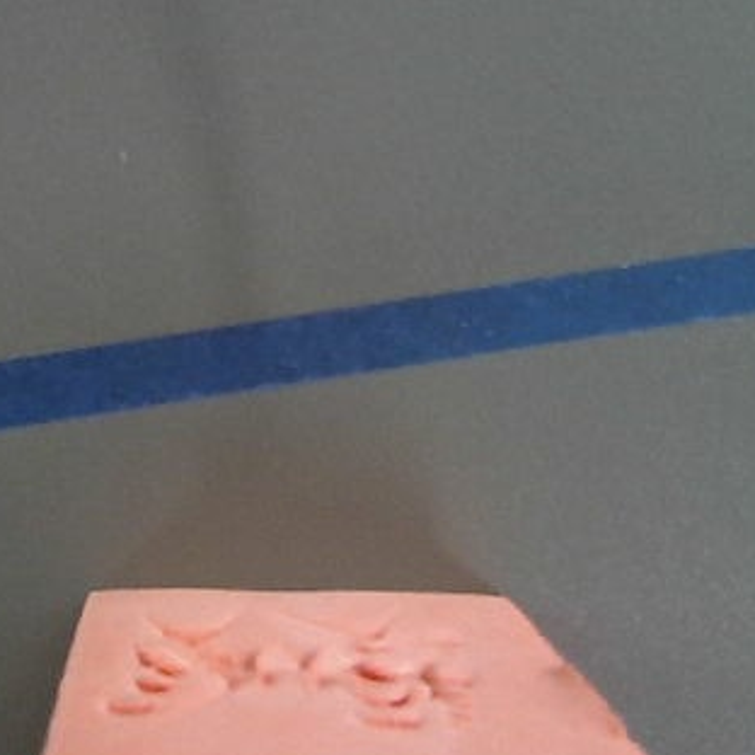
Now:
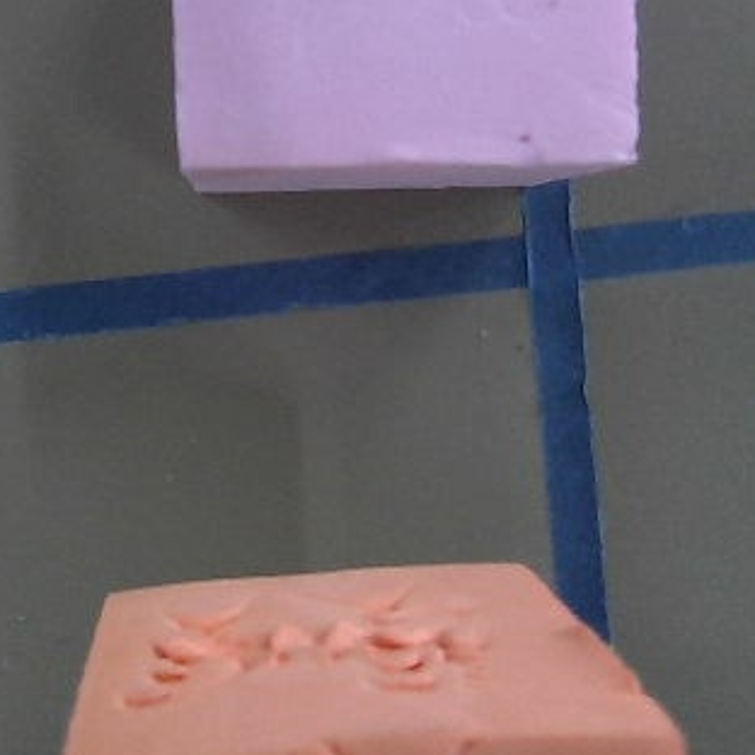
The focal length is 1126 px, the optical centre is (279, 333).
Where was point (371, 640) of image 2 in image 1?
moved
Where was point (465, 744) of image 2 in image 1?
moved
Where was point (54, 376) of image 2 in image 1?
out of view
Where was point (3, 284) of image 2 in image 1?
out of view
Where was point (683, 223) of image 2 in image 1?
out of view
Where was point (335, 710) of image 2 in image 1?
moved
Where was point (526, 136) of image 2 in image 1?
out of view
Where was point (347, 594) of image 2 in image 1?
moved
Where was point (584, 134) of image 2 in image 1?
out of view
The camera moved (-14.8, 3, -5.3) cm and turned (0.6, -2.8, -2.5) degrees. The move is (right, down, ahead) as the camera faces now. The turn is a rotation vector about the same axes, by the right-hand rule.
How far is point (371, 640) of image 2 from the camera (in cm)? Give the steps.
Match in image 1: it moved, so can't triangulate
Depth ≈ 13.4 cm
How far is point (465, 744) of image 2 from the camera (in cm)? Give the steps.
Match in image 1: it moved, so can't triangulate
Depth ≈ 11.1 cm
